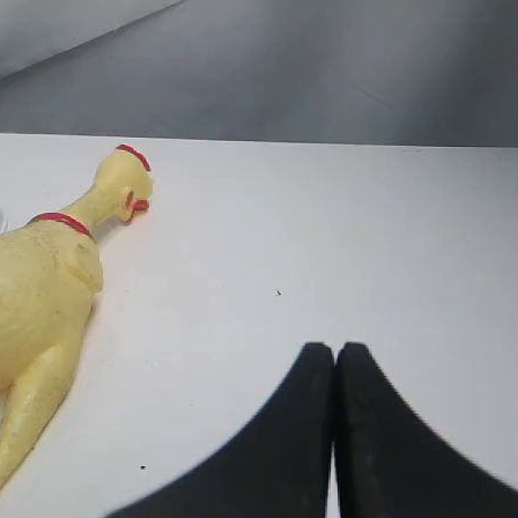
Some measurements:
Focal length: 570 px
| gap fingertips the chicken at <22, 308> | 0.259 m |
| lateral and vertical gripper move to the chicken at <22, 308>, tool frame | left: 0.167 m, then down: 0.064 m |
